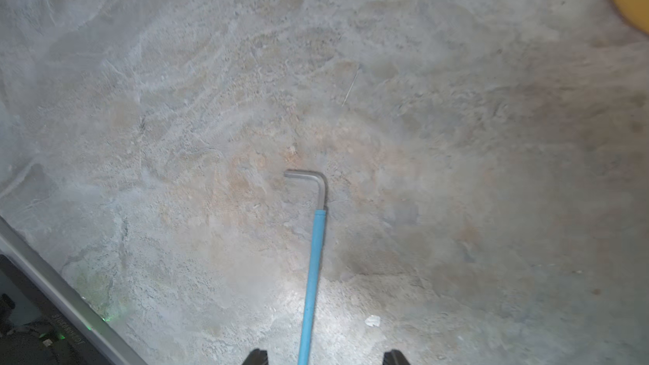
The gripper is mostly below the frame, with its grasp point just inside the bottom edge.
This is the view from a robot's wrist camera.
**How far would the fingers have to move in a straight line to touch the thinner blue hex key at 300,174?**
11.0 cm

